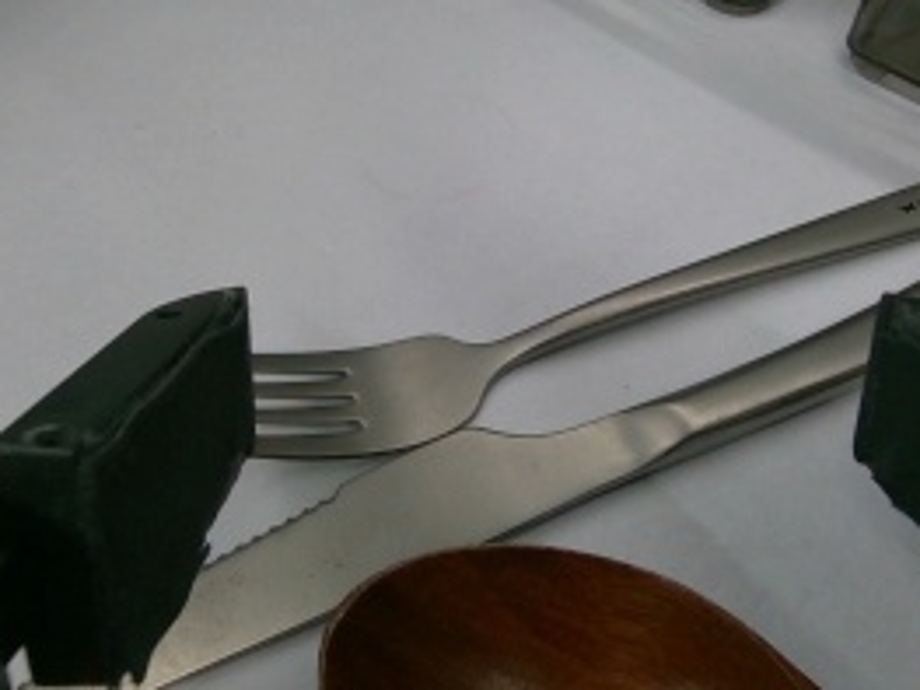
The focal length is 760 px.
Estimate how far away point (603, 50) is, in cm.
20.9
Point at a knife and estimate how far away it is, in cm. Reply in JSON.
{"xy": [613, 457], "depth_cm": 13.0}
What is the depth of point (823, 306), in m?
0.149
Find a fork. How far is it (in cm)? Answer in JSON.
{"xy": [561, 341], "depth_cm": 14.7}
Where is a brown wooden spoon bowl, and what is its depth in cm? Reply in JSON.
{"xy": [543, 625], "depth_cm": 10.9}
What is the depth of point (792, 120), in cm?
18.5
